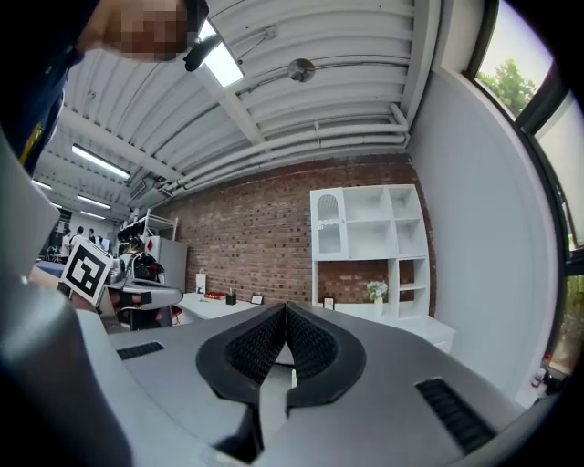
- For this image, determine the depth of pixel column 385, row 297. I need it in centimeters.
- 111.8 centimeters, roughly.
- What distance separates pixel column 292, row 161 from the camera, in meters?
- It's 1.693 meters away.
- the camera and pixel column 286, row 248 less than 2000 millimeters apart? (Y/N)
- Y
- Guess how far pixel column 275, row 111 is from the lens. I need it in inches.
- Around 50.3 inches.
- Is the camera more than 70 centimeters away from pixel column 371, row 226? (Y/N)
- Y
